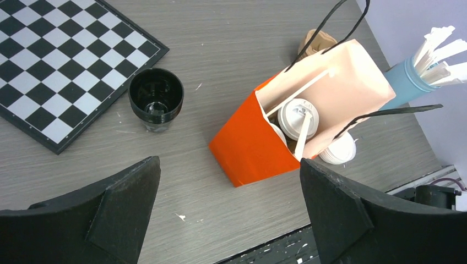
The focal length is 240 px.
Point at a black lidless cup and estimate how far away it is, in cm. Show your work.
Position in the image: (156, 87)
Edge pixels: (139, 73), (174, 118)
Size in pixels = √((174 − 139)² + (118 − 73)²) = 57 px
True size ≈ 9.6 cm
Distance from the camera = focal length × true size / size in pixels = 240 × 9.6 / 57 = 40.4 cm
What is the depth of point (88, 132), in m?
0.46
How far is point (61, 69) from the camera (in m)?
0.46
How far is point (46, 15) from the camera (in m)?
0.49
